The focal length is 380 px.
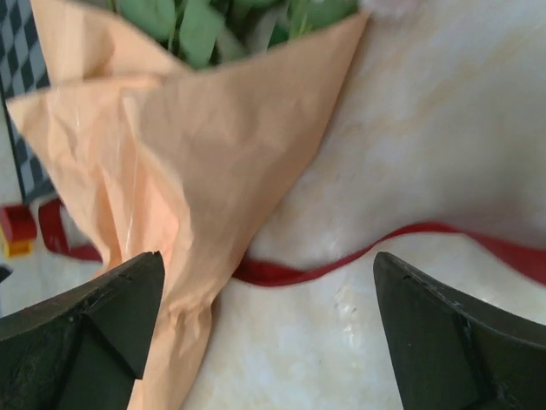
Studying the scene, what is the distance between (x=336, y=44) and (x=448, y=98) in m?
0.062

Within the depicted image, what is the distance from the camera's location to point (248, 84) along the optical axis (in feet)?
0.529

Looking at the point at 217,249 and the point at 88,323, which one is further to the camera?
the point at 217,249

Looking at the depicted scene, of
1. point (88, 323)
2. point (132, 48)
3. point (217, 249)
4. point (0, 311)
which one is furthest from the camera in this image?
point (0, 311)

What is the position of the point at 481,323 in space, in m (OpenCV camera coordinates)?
(0.044, 0.025, 0.078)

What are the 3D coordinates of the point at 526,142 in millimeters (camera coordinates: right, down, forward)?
(111, -27, 162)

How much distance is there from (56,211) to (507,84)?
0.484 m

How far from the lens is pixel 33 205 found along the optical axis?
1.775ft

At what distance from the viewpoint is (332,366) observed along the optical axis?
241 millimetres

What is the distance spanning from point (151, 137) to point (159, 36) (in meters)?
0.095

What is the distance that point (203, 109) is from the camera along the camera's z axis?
0.164 meters

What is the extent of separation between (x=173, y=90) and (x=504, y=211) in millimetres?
157

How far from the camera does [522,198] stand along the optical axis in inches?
6.50

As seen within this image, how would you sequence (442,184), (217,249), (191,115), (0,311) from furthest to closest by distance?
(0,311) > (217,249) > (442,184) > (191,115)

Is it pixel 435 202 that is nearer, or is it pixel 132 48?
pixel 435 202

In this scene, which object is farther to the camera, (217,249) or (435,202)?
(217,249)

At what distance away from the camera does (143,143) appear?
16.6 centimetres

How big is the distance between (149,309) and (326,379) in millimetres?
159

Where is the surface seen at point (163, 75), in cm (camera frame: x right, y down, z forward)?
(-6.7, -7.9, 22.9)

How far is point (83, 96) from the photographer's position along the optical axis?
0.806ft

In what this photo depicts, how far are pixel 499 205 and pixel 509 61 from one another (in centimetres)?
6.3

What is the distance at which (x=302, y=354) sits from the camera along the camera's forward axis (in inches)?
10.05

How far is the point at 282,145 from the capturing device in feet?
0.605
